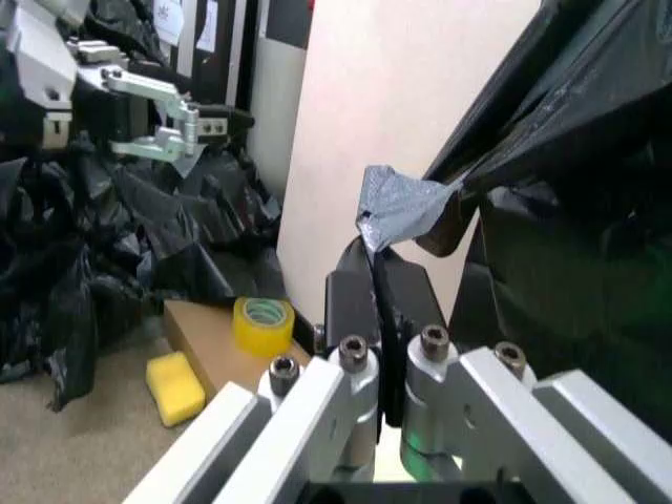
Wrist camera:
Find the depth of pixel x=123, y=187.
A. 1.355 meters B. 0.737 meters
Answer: B. 0.737 meters
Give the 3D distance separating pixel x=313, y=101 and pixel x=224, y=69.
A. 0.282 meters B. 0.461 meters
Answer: B. 0.461 meters
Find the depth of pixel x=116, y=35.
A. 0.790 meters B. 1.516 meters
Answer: A. 0.790 meters
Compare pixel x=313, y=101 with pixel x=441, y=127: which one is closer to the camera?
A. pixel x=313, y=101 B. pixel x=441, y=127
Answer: B. pixel x=441, y=127
